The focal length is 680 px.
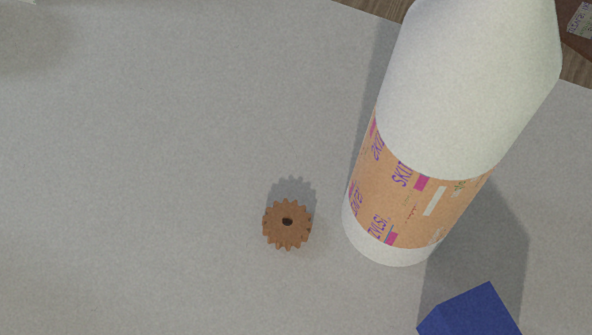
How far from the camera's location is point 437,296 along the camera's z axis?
1.780 feet

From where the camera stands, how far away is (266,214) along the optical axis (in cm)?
55.8

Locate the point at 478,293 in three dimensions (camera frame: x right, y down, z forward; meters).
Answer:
(0.129, 0.089, 0.481)

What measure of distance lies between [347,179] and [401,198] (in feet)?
0.451

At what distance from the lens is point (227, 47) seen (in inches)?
25.23

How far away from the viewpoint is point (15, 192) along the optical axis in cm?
55.4

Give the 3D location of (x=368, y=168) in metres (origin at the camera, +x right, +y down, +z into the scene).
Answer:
(0.050, 0.001, 0.463)

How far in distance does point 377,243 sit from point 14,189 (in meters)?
0.297

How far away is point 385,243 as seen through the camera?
1.692 ft

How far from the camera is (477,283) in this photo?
55.0 centimetres

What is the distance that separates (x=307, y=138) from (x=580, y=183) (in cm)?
24.4

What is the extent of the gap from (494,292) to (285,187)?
7.50 inches

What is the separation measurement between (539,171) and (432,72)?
0.984 ft

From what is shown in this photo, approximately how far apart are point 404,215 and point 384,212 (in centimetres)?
1.6

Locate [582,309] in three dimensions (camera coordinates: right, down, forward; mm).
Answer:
(229, 114, 547)

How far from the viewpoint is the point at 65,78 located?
0.610 m

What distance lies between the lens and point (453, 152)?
0.386 metres

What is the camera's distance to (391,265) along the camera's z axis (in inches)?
21.63
